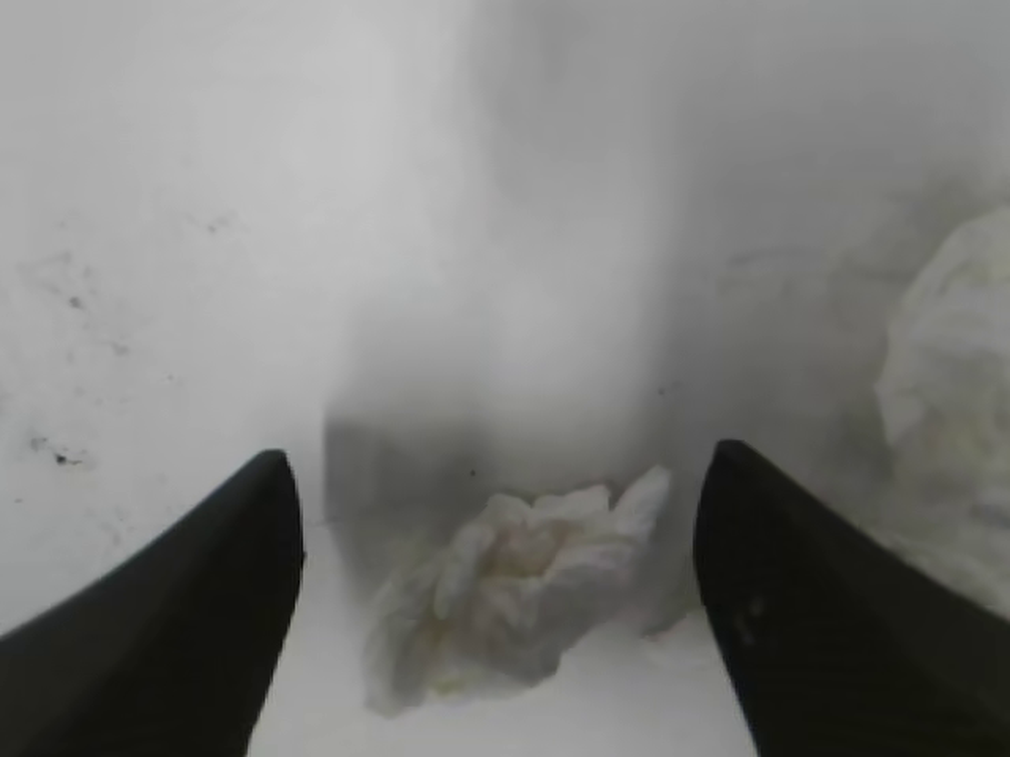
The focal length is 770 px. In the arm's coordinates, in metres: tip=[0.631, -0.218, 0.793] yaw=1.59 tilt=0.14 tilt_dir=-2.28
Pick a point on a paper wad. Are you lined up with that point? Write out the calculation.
Paper wad: pixel (513, 592)
Spot straight below the gripper: (504, 491)
Gap right in the image: about 0.002 m
Gap up in the image: about -0.015 m
Image right, in the arm's axes = (cos(yaw), sin(yaw)) = (cos(1.59), sin(1.59)) = (-0.019, 1.000)
Image up, in the arm's axes = (-sin(yaw), cos(yaw)) = (-1.000, -0.019)
Move = gap right * image right + gap up * image up = 0.002 * (-0.019, 1.000) + (-0.015) * (-1.000, -0.019) = (0.015, 0.002) m
Target = tip + move = (0.631, -0.218) + (0.015, 0.002) = (0.646, -0.216) m
Distance to move = sqrt(0.015^2 + 0.002^2) = 0.015 m
Lined up (within 0.02 m)? 0.015 < 0.02, so yes
